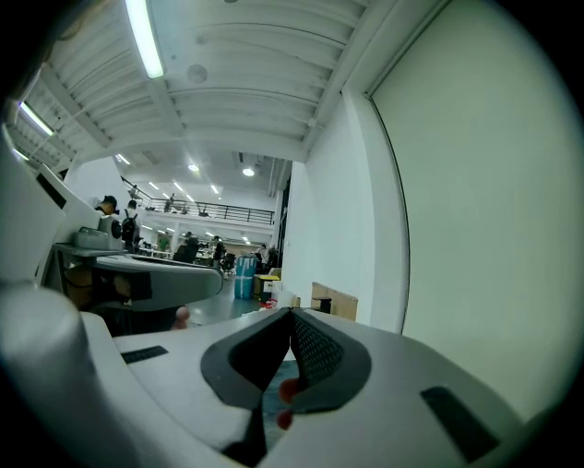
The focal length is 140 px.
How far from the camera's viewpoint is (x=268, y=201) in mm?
7304

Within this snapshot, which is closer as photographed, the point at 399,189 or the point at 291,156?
the point at 399,189

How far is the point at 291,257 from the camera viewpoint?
90.07 inches

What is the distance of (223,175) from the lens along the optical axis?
21.617ft

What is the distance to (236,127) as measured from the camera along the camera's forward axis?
1.721m

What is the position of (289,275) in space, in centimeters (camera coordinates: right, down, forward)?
(-4.6, 67.8, 220.7)

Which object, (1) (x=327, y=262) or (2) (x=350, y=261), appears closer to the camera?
(2) (x=350, y=261)

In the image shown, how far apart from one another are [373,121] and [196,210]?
8.405 metres

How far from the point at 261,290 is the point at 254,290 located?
14.02 inches

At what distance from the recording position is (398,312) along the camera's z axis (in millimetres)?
515

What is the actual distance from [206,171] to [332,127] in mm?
7199

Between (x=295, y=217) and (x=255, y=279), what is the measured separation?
1.750 m

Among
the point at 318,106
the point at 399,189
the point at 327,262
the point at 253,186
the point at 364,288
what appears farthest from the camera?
the point at 253,186

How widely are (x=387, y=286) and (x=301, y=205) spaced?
1746mm

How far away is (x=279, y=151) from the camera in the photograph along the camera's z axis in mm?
1929

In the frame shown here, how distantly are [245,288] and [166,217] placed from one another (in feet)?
22.325

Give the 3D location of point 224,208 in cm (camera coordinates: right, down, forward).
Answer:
(-356.3, -136.9, 687.5)

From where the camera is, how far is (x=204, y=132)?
64.47 inches

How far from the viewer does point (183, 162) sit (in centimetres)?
533.9

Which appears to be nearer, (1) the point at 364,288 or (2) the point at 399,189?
(1) the point at 364,288

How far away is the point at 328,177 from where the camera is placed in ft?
3.902

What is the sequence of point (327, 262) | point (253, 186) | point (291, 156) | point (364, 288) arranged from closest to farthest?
point (364, 288)
point (327, 262)
point (291, 156)
point (253, 186)

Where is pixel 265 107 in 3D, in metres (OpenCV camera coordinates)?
(-0.348, -1.631, 1.410)
